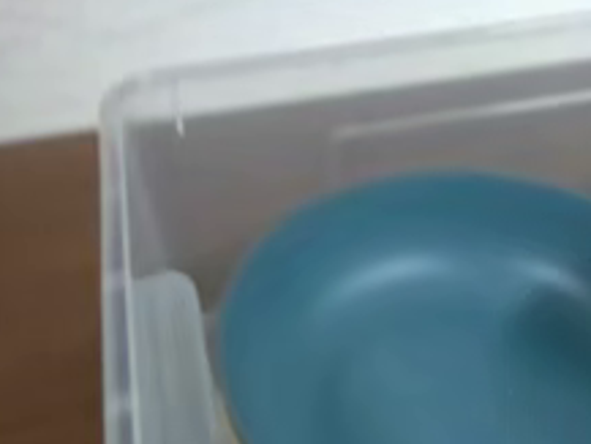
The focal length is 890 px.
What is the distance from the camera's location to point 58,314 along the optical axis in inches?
18.14

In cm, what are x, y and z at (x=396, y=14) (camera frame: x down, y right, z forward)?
(-14.2, 6.9, 60.4)

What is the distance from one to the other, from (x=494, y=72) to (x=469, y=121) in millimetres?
26

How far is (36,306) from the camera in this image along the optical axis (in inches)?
18.42

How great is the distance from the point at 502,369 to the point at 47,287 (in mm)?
246

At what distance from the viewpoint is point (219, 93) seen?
1.262 feet

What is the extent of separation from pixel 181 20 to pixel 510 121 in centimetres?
25.5

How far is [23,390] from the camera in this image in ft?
1.378

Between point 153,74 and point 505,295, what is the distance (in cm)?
18.2

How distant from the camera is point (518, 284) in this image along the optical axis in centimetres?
39.7

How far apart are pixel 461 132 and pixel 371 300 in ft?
0.303

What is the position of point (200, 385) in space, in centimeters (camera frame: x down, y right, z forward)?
(5.2, -3.0, 28.5)

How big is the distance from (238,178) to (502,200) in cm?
12.0

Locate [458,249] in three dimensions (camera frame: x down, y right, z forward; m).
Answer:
(0.012, 0.074, 0.401)

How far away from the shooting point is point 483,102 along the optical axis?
409mm

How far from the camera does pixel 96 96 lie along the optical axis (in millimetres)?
600

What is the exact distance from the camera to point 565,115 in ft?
1.379

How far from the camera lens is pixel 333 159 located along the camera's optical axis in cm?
41.1
